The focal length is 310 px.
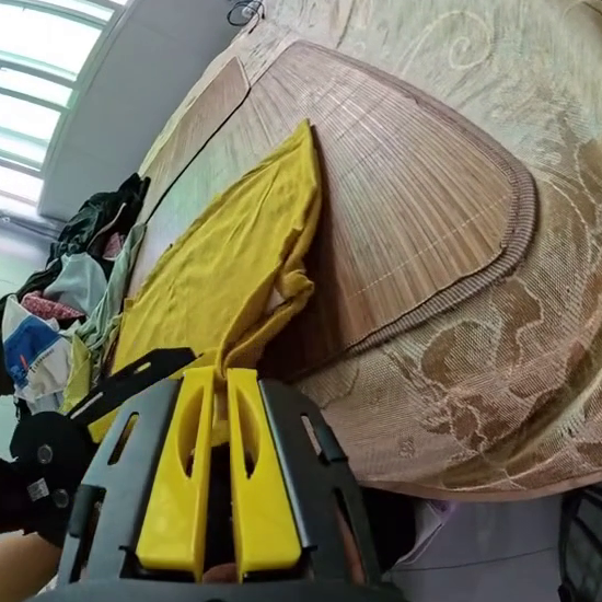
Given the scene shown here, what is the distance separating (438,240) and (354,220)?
9.8 cm

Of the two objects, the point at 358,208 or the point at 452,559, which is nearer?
the point at 358,208

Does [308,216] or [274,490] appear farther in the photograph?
[308,216]

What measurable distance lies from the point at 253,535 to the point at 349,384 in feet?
0.645

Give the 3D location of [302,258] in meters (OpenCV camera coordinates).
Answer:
(0.003, -0.046, 0.343)

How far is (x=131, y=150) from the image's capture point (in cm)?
225.3

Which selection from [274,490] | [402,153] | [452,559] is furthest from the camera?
[452,559]

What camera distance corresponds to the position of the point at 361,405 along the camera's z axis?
0.767ft

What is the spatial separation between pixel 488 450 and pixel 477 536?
0.586 meters

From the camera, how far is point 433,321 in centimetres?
21.7

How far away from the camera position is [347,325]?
263mm

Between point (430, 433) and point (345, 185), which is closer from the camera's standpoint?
point (430, 433)

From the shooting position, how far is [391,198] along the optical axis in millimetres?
286

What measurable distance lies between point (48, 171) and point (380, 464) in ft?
10.642

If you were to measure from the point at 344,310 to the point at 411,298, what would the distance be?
0.205 feet

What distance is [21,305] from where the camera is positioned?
82.8cm

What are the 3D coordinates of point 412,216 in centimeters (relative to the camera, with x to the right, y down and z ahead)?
(9.6, -7.4, 26.1)

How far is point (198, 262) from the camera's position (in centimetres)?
52.9

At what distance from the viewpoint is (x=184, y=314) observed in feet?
1.596

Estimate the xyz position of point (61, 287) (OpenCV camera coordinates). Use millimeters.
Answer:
(-877, -105, 929)

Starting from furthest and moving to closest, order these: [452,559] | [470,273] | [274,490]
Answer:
[452,559]
[470,273]
[274,490]

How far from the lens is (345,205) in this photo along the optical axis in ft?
1.087

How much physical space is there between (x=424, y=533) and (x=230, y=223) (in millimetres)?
749
